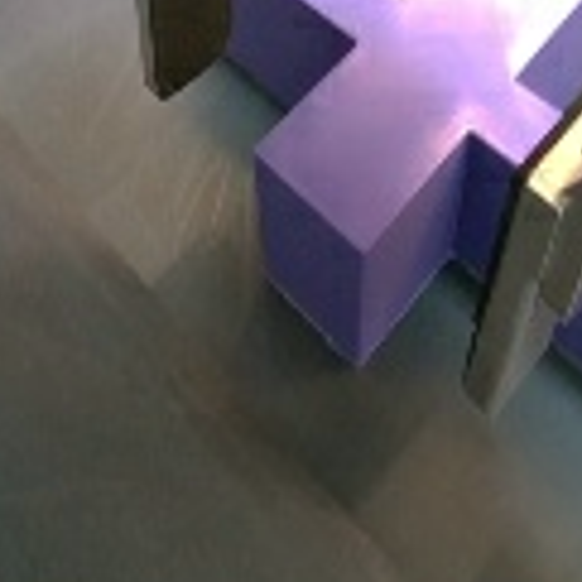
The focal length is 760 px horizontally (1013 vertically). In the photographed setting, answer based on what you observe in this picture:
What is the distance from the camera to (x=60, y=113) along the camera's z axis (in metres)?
0.20

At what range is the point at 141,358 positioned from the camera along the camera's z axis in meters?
0.14

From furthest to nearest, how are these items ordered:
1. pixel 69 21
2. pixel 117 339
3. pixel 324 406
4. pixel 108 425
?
pixel 69 21 → pixel 324 406 → pixel 117 339 → pixel 108 425

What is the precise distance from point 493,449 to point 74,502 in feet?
0.30

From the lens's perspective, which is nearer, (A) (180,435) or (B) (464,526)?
(A) (180,435)

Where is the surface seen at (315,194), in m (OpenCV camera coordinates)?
(0.005, -0.014, 0.148)

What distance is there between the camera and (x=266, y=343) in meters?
0.17

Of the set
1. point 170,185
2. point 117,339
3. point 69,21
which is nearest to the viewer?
point 117,339

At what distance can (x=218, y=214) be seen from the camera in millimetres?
186

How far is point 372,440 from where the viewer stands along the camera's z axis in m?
0.16

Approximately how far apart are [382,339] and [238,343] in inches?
1.26

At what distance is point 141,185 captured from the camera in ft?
0.63

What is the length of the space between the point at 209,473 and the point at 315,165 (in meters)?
0.06

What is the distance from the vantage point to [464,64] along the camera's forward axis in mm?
164

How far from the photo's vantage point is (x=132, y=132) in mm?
200

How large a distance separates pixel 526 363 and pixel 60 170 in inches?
4.92

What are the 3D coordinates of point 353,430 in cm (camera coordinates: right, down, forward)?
(1.3, 2.2, 15.8)

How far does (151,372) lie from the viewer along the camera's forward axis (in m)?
0.13

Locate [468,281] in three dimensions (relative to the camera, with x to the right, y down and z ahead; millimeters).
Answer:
(41, -2, 175)

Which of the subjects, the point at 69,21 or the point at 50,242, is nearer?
the point at 50,242

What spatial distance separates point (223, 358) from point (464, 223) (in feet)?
0.19

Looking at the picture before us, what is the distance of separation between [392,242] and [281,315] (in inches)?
1.32

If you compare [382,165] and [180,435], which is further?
[382,165]
